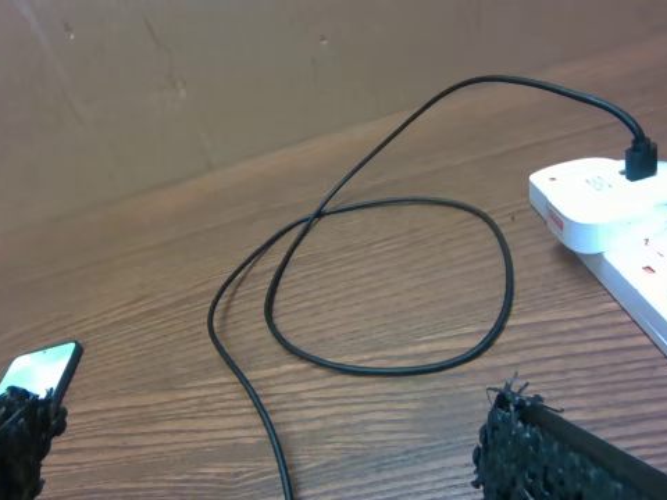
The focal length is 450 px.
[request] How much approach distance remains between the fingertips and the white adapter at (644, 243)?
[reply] About 6.7 in
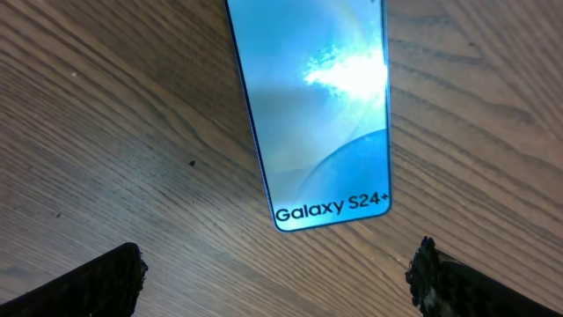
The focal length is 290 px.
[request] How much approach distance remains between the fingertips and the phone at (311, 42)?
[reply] About 3.2 in
